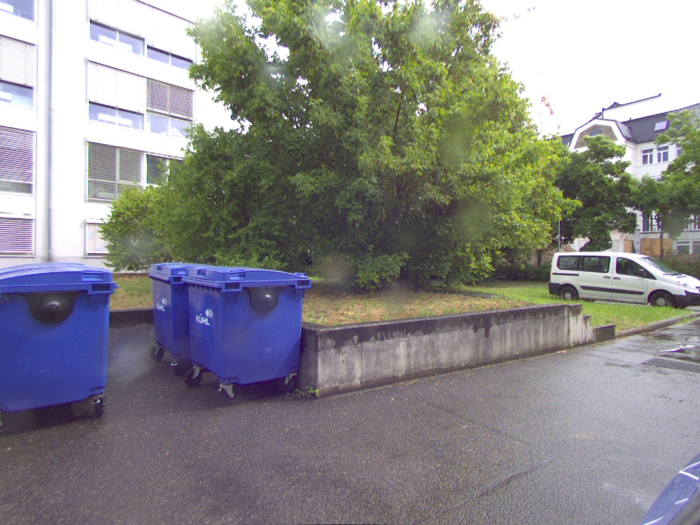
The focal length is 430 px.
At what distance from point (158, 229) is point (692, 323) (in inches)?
607

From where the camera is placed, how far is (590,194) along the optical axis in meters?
29.6

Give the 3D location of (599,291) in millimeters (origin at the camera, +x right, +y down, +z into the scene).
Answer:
(8899, 983, 15642)

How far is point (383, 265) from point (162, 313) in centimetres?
414

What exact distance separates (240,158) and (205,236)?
6.06 feet

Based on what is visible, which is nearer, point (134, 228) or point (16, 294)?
point (16, 294)

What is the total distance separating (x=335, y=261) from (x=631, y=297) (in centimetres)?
1133

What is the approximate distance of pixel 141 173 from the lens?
18320 millimetres

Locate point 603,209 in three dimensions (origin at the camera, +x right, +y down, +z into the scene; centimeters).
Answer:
(1687, -339, 2914)

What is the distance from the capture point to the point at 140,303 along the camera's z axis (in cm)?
729

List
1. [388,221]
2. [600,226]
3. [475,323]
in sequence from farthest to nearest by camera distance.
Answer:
[600,226], [388,221], [475,323]

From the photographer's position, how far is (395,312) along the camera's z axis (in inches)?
231

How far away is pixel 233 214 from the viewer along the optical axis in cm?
1006

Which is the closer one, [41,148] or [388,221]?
[388,221]

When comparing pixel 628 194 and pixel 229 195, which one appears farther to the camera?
pixel 628 194

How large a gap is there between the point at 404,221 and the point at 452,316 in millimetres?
5243

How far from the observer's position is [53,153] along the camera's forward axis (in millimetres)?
16113

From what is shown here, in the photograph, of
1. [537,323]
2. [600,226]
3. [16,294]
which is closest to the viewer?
[16,294]

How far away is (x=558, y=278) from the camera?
16.8m

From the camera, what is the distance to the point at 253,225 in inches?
343

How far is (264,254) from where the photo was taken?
885 centimetres

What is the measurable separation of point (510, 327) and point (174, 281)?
4854 mm

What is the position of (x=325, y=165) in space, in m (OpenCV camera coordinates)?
(-0.52, -1.93, 8.99)
